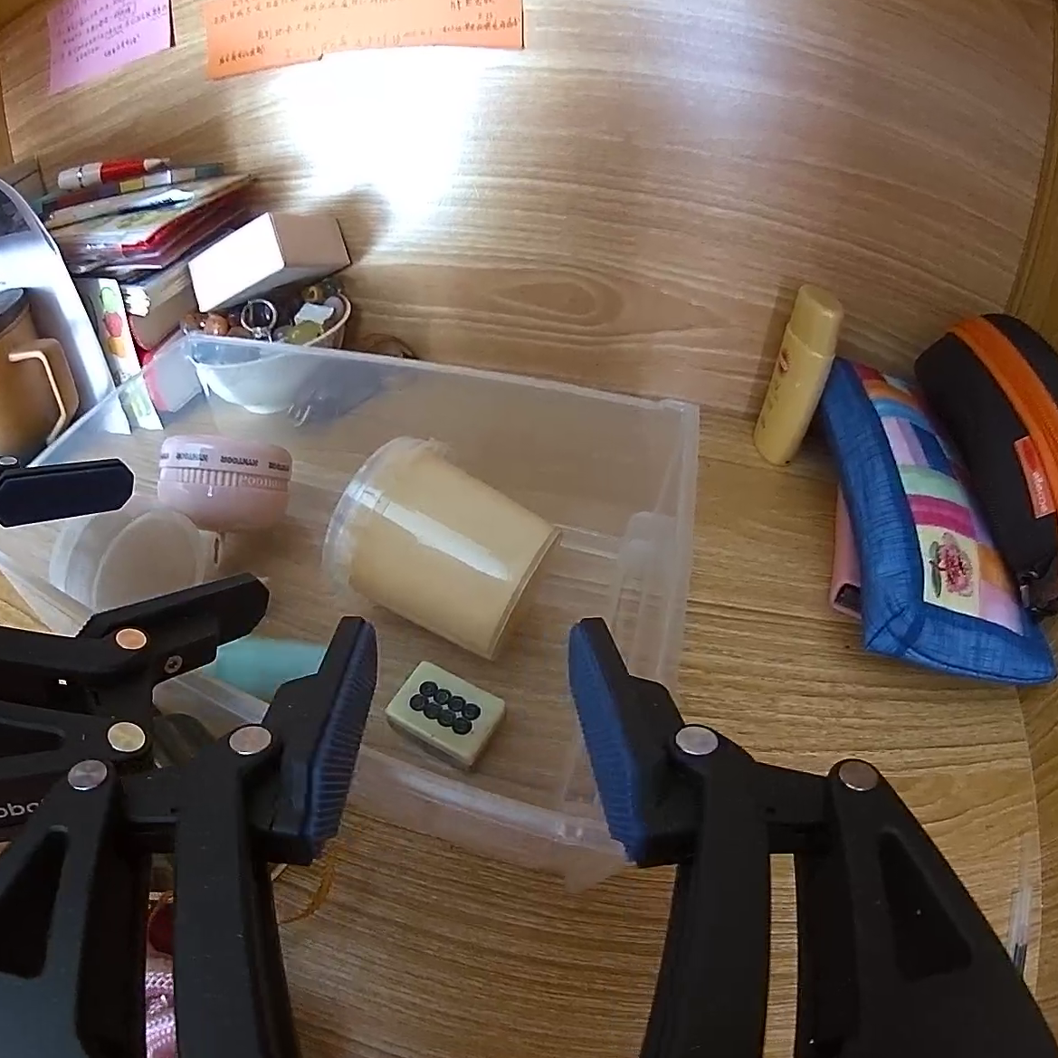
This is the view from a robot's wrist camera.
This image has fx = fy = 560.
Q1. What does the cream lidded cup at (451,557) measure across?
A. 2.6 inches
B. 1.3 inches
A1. A

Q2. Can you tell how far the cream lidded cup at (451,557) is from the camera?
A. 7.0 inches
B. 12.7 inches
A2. A

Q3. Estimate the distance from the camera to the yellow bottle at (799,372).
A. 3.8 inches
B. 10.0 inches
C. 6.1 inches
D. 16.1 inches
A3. B

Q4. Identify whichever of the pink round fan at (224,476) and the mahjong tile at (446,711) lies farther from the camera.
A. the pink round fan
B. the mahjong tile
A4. A

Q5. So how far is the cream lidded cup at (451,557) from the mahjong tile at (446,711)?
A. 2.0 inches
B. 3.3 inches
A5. A

